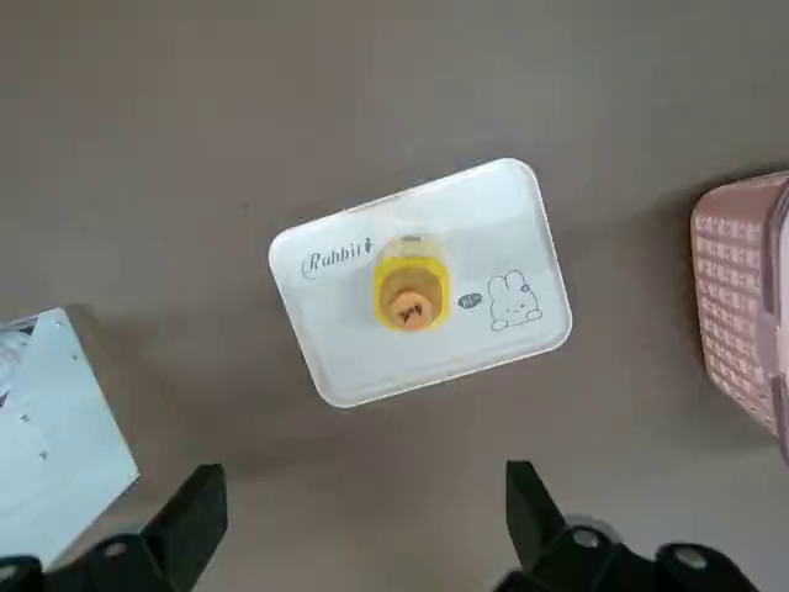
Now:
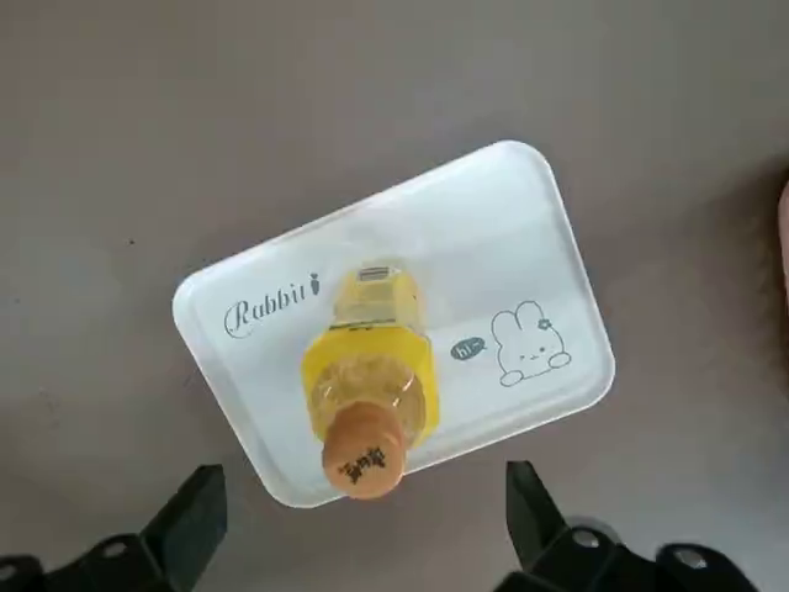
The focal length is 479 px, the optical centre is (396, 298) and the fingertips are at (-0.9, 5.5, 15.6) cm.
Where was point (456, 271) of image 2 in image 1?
[467, 245]
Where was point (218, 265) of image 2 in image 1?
[302, 226]
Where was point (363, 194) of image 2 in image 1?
[406, 186]
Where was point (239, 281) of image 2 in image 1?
[315, 239]
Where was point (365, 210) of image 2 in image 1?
[407, 197]
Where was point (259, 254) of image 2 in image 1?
[331, 221]
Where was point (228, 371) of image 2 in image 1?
[300, 301]
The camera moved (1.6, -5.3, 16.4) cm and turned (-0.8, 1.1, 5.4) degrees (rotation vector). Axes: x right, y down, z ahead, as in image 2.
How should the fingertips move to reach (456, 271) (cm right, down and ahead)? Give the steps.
Match in image 1: (467, 245)
Lens distortion: small
Corrected for the turn = (467, 245) rotated by (0.8, -1.1, -5.4) degrees = (452, 232)
Parallax in y = 232 - 271 = -39 px
Pixels from centre = 232 - 298 = -66 px
Depth = (focal length × move down - pixels from centre × move ahead) / parallax = (479 × (-5.3) - (-66) × 16.4) / (-39) = (-2538.7 - (-1082.4)) / (-39) = -1456.3 / (-39) = 37.3 cm
Right of the camera = (x - centre x) × depth / focal length = (456 - 396) × 37.3 / 479 = 4.7 cm
Down from the camera = (y - centre y) × depth / focal length = (271 - 298) × 37.3 / 479 = -2.1 cm
From the fingertips = (right, down, depth) - fingertips = (4.7, -2.1, 37.3) - (-0.9, 5.5, 15.6) = (5.6, -7.6, 21.7) cm
Is that point where the fingertips would close? no
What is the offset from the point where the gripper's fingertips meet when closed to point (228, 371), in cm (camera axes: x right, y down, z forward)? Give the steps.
Match in image 1: (300, 301)
Lens distortion: small
Corrected for the turn = (300, 301) rotated by (0.8, -1.1, -5.4) degrees = (291, 304)
Parallax in y = 304 - 371 = -67 px
Pixels from centre = 304 - 298 = 6 px
Depth = (focal length × move down - pixels from centre × move ahead) / parallax = (479 × (-5.3) - 6 × 16.4) / (-67) = (-2538.7 - 98.4) / (-67) = -2637.1 / (-67) = 39.4 cm
Right of the camera = (x - centre x) × depth / focal length = (228 - 396) × 39.4 / 479 = -13.8 cm
Down from the camera = (y - centre y) × depth / focal length = (371 - 298) × 39.4 / 479 = 6.0 cm
From the fingertips = (right, down, depth) - fingertips = (-13.8, 6.0, 39.4) - (-0.9, 5.5, 15.6) = (-12.9, 0.5, 23.8) cm
Is that point where the fingertips would close? no
